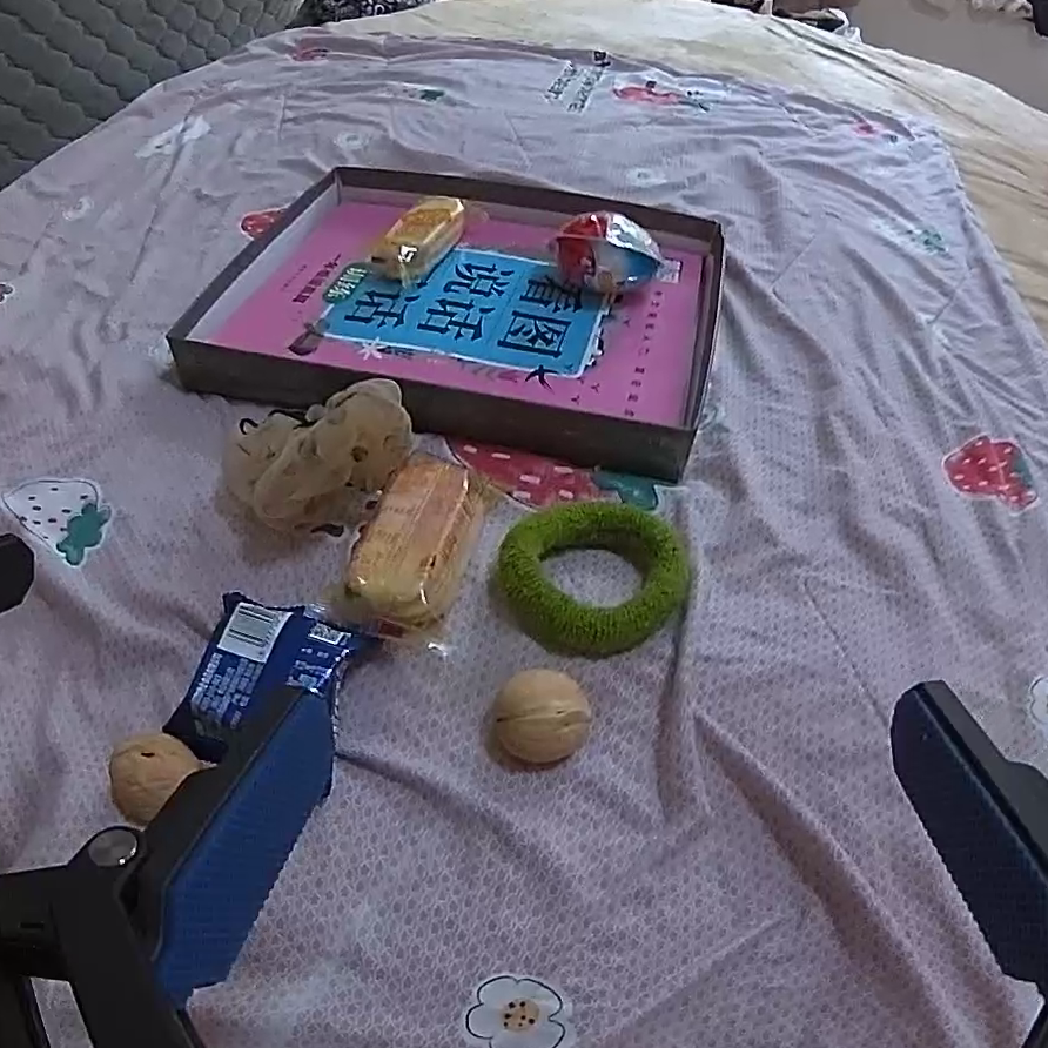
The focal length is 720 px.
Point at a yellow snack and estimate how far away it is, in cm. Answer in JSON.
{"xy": [411, 555], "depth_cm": 27.1}
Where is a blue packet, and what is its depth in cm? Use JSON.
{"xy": [261, 650], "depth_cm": 23.6}
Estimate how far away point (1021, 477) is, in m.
0.38
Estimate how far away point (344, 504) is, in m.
0.30
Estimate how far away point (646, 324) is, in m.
0.45
